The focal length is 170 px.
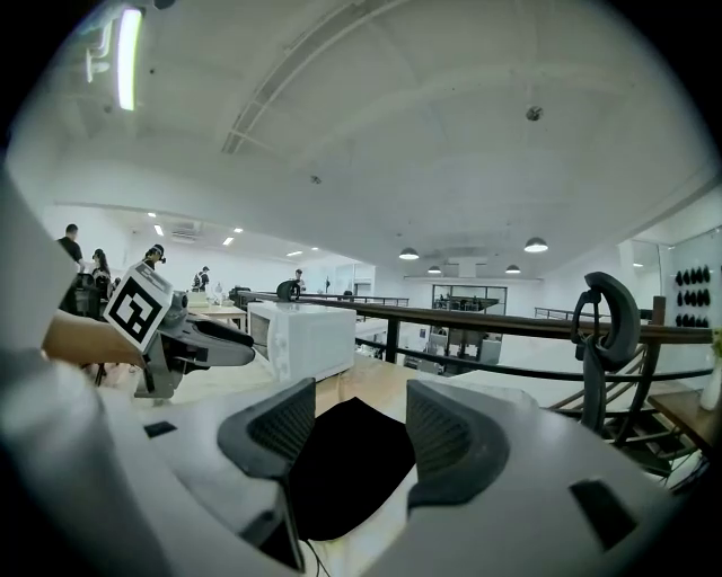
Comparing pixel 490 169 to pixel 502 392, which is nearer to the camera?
pixel 502 392

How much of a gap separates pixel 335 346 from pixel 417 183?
11.659ft

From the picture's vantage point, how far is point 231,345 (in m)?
0.185

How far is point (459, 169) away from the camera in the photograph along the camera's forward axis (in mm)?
2412

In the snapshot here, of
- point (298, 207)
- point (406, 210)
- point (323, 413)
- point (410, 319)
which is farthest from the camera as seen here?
point (406, 210)

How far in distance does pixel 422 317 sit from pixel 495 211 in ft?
14.112

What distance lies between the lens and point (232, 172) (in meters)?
1.910

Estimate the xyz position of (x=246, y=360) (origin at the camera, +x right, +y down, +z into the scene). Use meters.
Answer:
(-0.149, 0.084, 0.190)

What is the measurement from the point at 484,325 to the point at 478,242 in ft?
18.082

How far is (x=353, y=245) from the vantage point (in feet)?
15.538

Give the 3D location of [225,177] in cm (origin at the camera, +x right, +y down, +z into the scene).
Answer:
(-210.2, -183.9, 189.8)

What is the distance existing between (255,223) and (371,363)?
348.1cm

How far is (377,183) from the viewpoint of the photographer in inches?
116.22

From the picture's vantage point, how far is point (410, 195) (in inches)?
128.23

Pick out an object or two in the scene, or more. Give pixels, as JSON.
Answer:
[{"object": "bag", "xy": [351, 462]}]

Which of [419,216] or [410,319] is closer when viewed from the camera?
[410,319]

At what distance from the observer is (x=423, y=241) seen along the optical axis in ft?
17.163

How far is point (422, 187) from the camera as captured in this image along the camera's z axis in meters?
3.009
